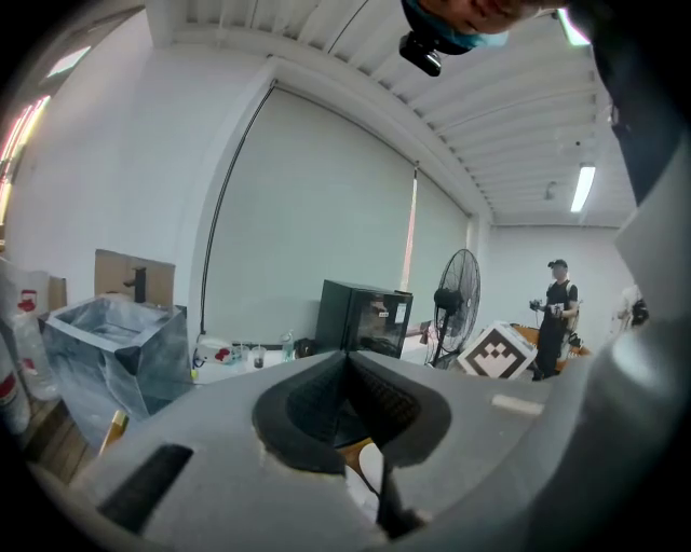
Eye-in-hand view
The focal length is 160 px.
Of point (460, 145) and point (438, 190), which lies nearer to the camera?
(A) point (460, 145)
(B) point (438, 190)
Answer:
(A)
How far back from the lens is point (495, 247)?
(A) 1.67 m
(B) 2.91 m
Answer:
(B)
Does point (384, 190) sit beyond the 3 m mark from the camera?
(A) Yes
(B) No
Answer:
(B)
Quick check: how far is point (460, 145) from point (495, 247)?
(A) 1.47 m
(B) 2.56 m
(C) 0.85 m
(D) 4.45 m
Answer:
(B)
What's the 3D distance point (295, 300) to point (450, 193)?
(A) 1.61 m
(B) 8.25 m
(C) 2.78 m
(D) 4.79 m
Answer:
(C)
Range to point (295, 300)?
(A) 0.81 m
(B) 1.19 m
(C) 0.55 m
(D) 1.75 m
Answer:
(B)
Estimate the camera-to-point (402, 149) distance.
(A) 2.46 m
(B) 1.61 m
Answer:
(B)
